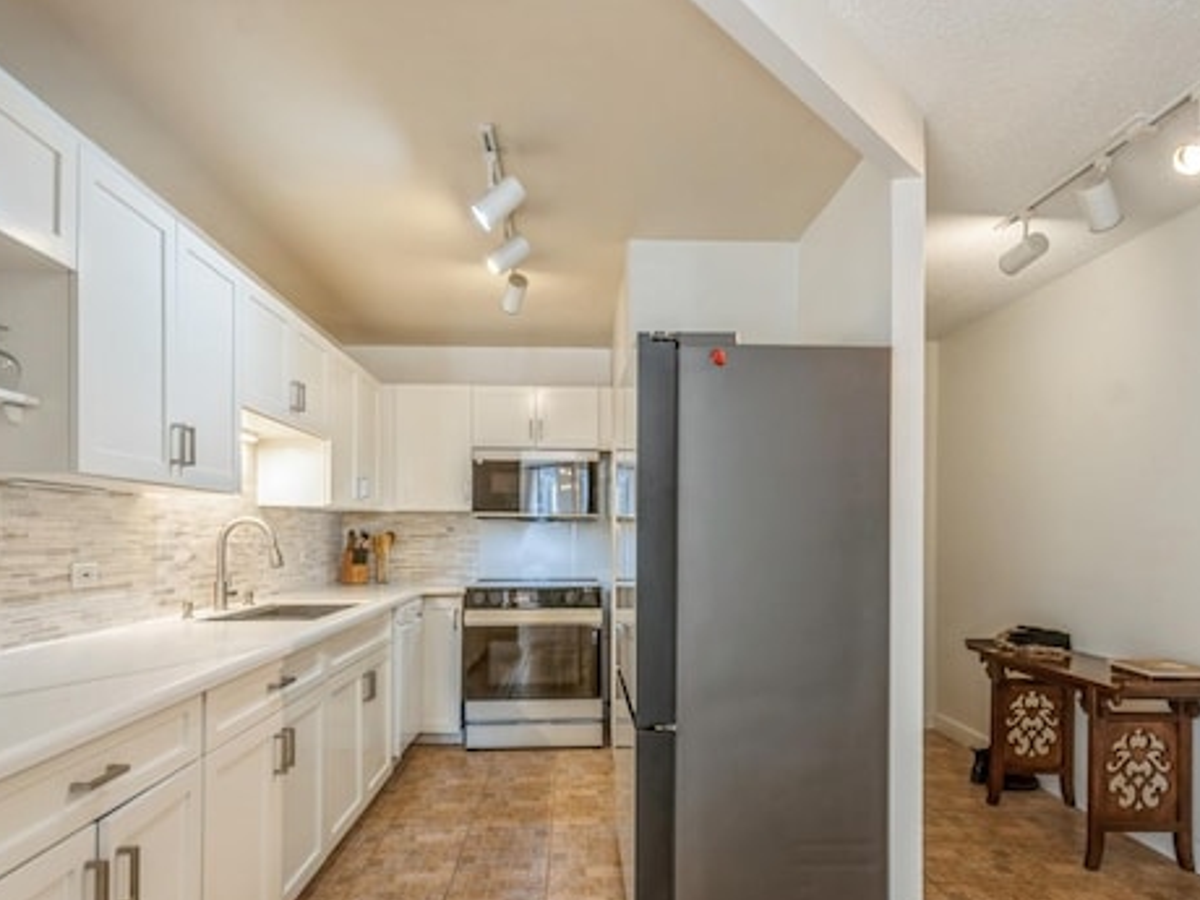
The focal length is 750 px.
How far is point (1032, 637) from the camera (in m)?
3.371
